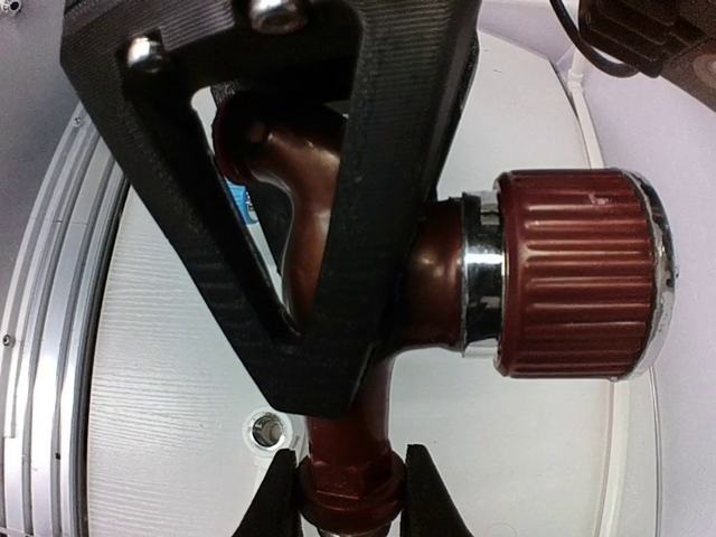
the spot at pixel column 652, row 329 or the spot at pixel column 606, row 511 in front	the spot at pixel column 652, row 329
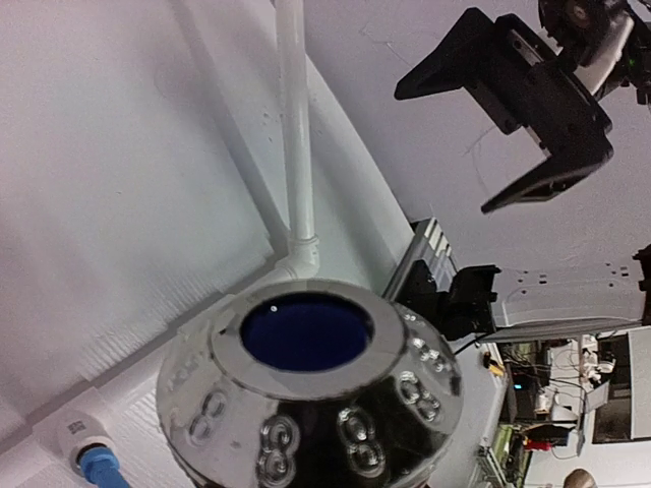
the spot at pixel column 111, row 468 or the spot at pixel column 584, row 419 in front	the spot at pixel column 111, row 468
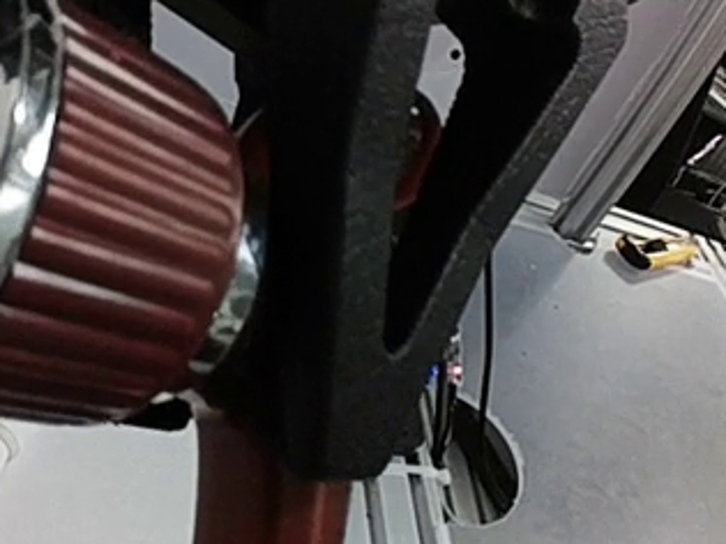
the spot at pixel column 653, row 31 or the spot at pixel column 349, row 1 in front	the spot at pixel column 349, row 1
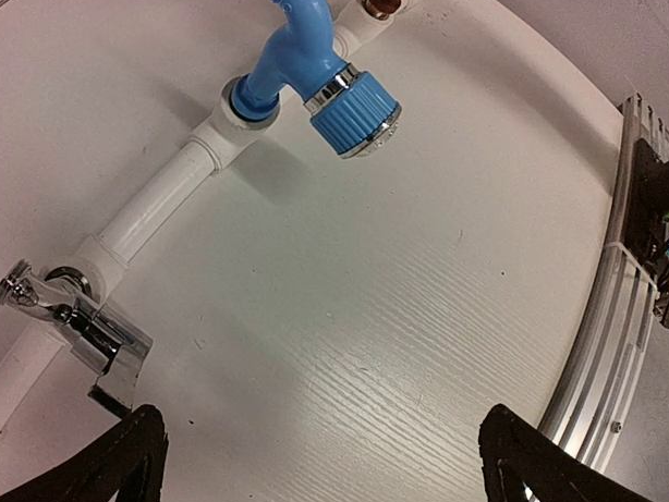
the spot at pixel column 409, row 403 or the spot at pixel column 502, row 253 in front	the spot at pixel column 409, row 403
